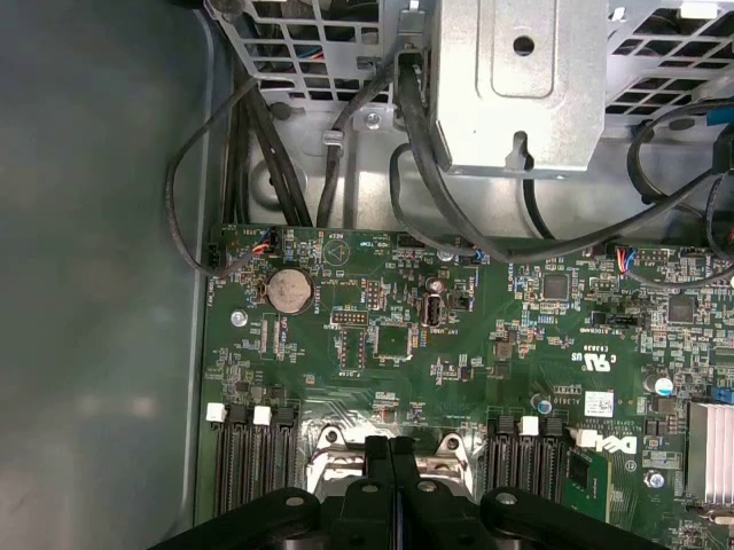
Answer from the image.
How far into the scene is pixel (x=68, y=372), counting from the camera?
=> 12.3 cm.
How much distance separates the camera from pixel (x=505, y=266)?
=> 21.0 cm.
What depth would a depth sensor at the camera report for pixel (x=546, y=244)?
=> 20.4 cm.
